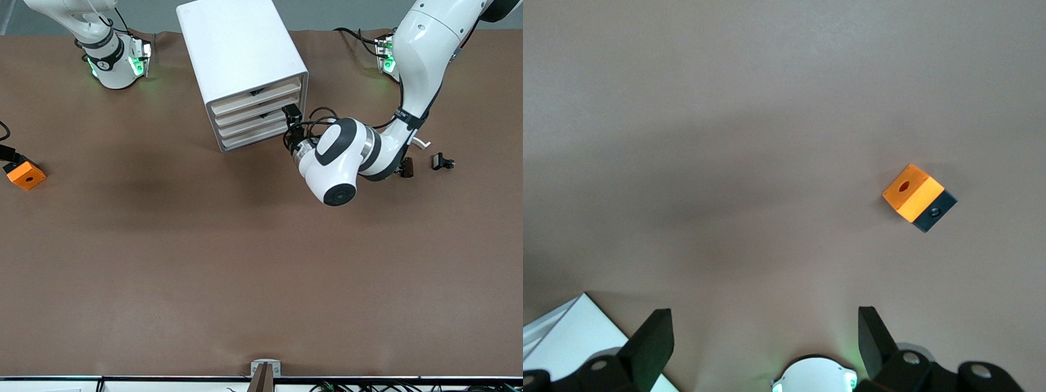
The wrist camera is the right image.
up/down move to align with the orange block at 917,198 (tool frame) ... Up 2.2 cm.
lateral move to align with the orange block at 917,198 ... Right 20.8 cm.
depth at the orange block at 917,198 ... 47.0 cm.
